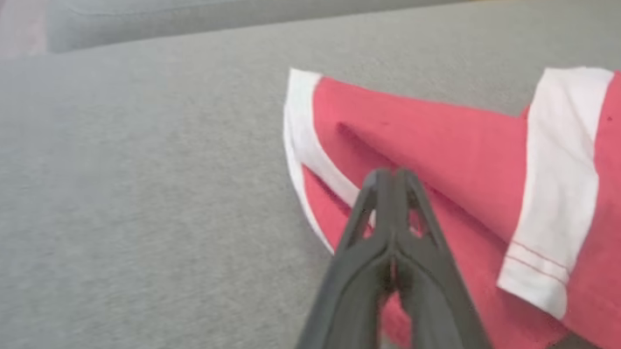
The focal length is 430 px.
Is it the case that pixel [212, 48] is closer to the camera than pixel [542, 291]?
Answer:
no
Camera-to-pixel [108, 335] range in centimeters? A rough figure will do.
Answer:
19
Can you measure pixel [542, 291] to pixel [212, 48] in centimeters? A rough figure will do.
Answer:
30
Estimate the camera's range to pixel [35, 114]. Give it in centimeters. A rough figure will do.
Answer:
29
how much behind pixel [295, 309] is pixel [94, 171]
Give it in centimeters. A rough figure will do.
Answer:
6
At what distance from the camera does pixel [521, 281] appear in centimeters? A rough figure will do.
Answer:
14
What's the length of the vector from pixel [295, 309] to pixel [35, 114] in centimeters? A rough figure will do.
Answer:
21
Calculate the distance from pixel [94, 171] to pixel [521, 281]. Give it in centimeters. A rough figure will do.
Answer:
22
